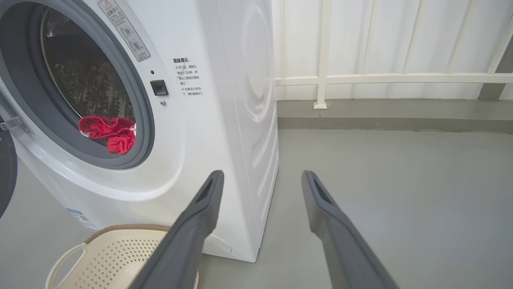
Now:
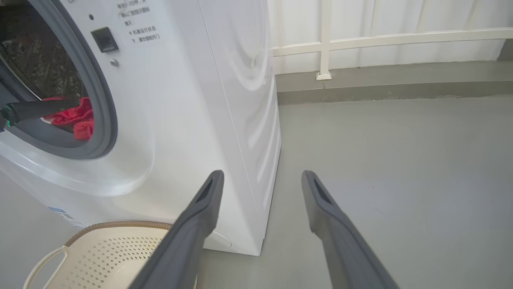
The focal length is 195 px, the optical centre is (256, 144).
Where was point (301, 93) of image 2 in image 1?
[300, 119]
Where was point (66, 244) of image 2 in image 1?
[86, 241]
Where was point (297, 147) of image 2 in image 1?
[293, 169]
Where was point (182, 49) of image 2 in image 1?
[216, 102]
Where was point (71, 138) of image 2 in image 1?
[104, 150]
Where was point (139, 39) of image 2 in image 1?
[188, 93]
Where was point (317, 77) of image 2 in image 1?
[314, 106]
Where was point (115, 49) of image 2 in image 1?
[166, 94]
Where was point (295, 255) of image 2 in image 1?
[286, 264]
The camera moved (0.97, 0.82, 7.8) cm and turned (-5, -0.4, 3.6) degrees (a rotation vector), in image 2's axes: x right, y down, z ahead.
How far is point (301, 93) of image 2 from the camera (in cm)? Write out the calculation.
In image 1: (300, 119)
Lens distortion: small
With the camera's turn undone = (300, 119) rotated by (5, 0.4, -3.6) degrees = (300, 99)
Parallax in y = 99 - 93 = 6 px, too small to triangulate
Estimated depth ≈ 83.6 cm
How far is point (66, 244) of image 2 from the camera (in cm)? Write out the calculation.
In image 1: (86, 241)
Lens distortion: too large to triangulate
Estimated depth ≈ 36.9 cm
